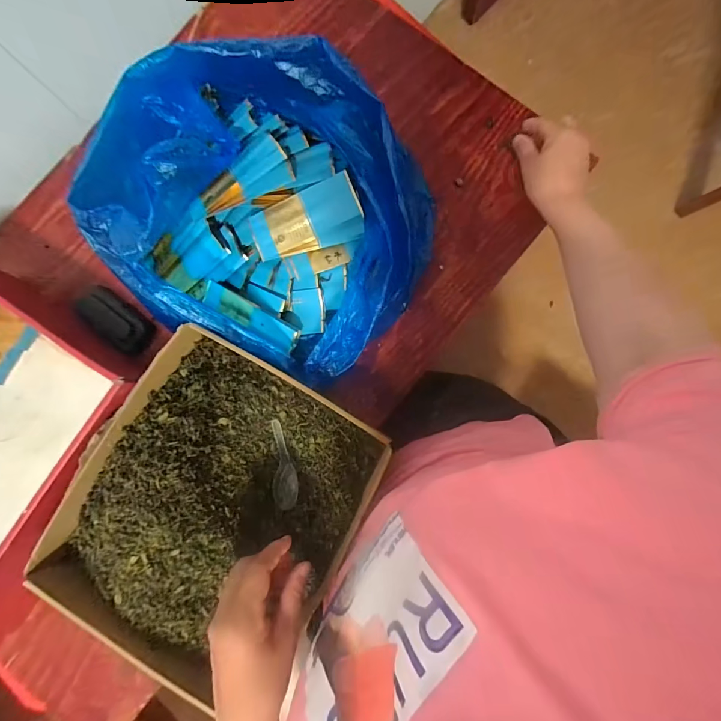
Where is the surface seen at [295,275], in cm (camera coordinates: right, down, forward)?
(-7.9, -10.3, 45.4)

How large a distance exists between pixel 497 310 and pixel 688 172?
645 millimetres

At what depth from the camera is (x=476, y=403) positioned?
55.1 centimetres

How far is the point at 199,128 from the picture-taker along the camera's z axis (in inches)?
16.33

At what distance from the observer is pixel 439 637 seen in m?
0.206

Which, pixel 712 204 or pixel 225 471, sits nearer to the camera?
pixel 225 471

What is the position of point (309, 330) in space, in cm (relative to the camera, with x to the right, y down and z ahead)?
(-6.3, -3.7, 46.1)

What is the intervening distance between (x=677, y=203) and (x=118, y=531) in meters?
1.444

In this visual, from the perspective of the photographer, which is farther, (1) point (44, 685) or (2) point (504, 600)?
(1) point (44, 685)

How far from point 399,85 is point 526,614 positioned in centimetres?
62.6

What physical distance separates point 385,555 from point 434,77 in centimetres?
61.2

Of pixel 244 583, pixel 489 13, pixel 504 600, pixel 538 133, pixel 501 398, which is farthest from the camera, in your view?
pixel 489 13

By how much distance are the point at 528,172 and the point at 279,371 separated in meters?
0.386

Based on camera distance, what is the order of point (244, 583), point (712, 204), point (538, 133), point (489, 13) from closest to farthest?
point (244, 583)
point (538, 133)
point (712, 204)
point (489, 13)

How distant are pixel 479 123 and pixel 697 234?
2.947ft

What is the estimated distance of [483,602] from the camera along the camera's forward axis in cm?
19.8

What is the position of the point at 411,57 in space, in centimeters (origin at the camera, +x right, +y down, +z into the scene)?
(7.3, -43.3, 53.5)

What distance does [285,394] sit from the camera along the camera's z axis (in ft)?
1.427

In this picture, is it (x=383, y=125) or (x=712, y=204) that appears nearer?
(x=383, y=125)

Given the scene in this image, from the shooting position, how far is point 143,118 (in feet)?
1.353

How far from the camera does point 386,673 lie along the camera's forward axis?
21.8 centimetres

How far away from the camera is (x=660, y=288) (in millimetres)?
1119

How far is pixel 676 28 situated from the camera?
1093mm
